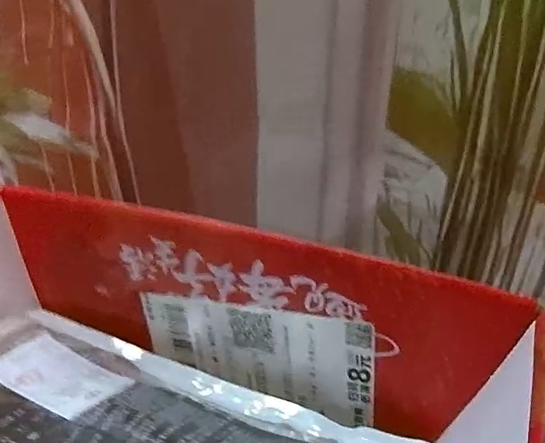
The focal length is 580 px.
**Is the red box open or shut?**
The box is open, with its contents showing.

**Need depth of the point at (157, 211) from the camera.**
28.9 cm

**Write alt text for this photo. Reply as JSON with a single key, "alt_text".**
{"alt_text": "A red box with white lettering and a printed label on its side, holding shiny packaging, in front of a patterned reddish and pale backdrop."}

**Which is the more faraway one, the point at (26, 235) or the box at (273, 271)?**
the point at (26, 235)

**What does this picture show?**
It shows part of a red container with pale writing and a white printed sticker, with shiny silver and dark packaging inside it and a plant-patterned background behind.

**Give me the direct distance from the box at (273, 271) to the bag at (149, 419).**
9.0 cm

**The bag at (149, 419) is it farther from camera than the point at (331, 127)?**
no

